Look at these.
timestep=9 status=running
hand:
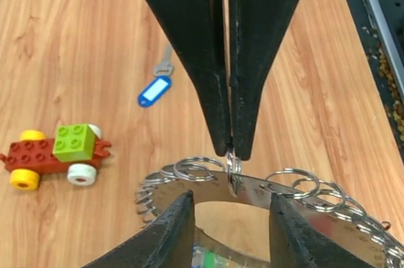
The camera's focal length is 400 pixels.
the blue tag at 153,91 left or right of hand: left
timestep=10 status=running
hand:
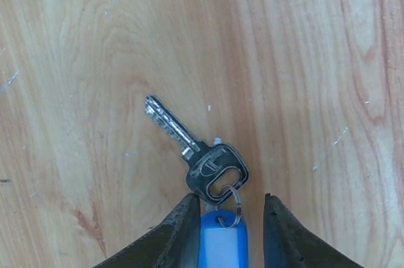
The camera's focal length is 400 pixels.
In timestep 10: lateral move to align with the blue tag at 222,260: left 0.4 centimetres
